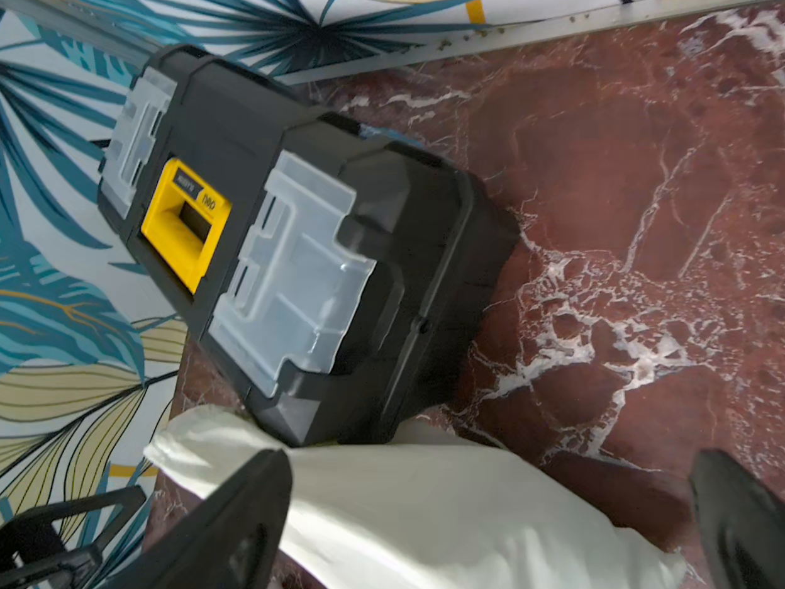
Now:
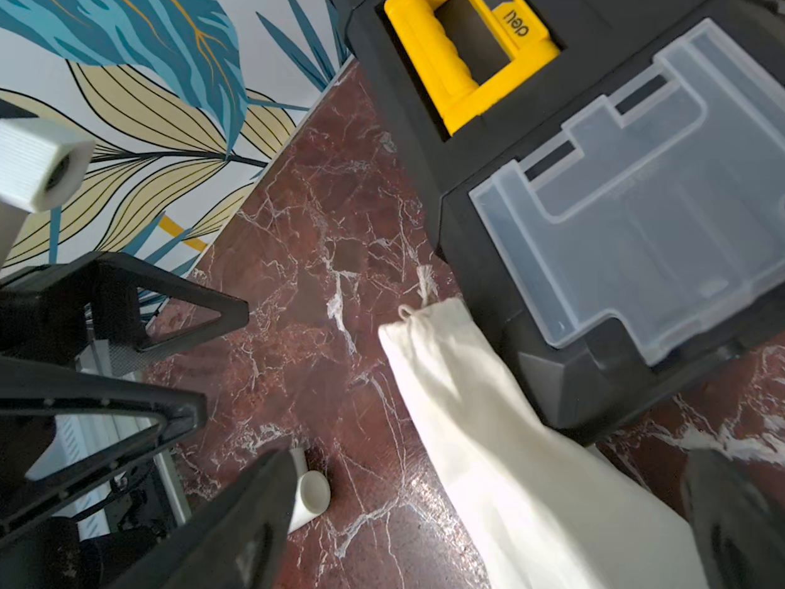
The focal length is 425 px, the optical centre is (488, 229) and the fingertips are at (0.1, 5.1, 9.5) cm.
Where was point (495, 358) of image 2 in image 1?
[244, 426]
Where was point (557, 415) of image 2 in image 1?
[301, 437]
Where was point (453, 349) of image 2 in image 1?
[194, 439]
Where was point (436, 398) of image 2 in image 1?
[193, 475]
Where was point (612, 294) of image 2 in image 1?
[284, 345]
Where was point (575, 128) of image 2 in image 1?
[245, 253]
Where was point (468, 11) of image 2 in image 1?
[188, 206]
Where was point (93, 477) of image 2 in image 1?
out of view
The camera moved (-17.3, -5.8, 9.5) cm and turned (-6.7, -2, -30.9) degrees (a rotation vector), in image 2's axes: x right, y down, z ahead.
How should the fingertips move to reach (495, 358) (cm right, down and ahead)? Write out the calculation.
Match in image 1: (244, 426)
Lens distortion: small
Without the rotation = (244, 426) rotated by (6.7, 2, 30.9) degrees = (219, 228)
Disparity in x = 219 − 495 = -276 px
Pixels from centre = 219 − 488 = -269 px
Depth = (focal length × move right − pixels from centre × move ahead) ÷ disparity = (425 × (-17.3) − (-269) × 9.5) ÷ (-276) = (-7352.5 − (-2555.5)) ÷ (-276) = -4797 ÷ (-276) = 17.4 cm
Right of the camera ≈ 0.3 cm
Down from the camera ≈ 4.9 cm
Offset = (right, down, depth) − fingertips = (0.3, 4.9, 17.4) − (0.1, 5.1, 9.5) = (0.2, -0.2, 7.9) cm
Between the fingers? no
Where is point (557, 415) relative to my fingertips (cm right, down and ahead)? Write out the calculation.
Match in image 1: (301, 437)
Lens distortion: small
Without the rotation = (301, 437) rotated by (6.7, 2, 30.9) degrees = (261, 265)
Disparity in x = 261 − 557 = -296 px
Pixels from centre = 261 − 488 = -227 px
Depth = (focal length × move right − pixels from centre × move ahead) ÷ disparity = (425 × (-17.3) − (-227) × 9.5) ÷ (-296) = (-7352.5 − (-2156.5)) ÷ (-296) = -5196 ÷ (-296) = 17.6 cm
Right of the camera ≈ 2.9 cm
Down from the camera ≈ 7.2 cm
Offset = (right, down, depth) − fingertips = (2.9, 7.2, 17.6) − (0.1, 5.1, 9.5) = (2.8, 2.1, 8.1) cm
Between the fingers? no
